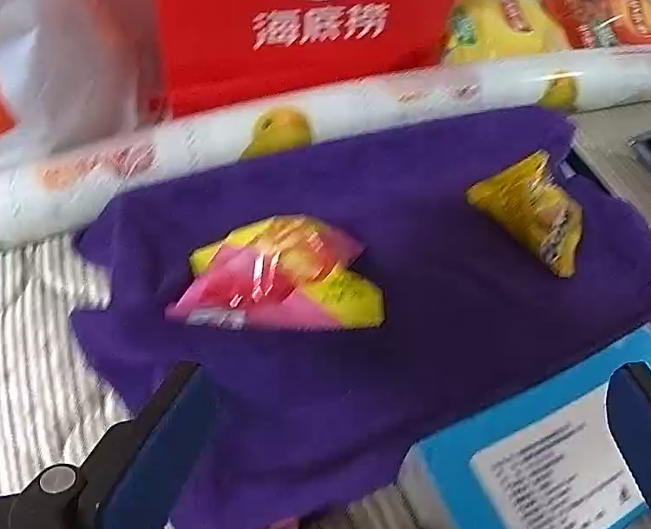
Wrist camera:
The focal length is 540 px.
In the actual world, the yellow packet at column 532, row 210 is how far from the spot at column 145, row 287? Approx. 9.6 inches
Is the yellow packet at column 532, row 210 or is the blue tissue pack at column 554, row 479 the farther one from the camera? The yellow packet
How far is the spot at column 284, row 84 from me, looking through this camera? Approx. 15.1 inches
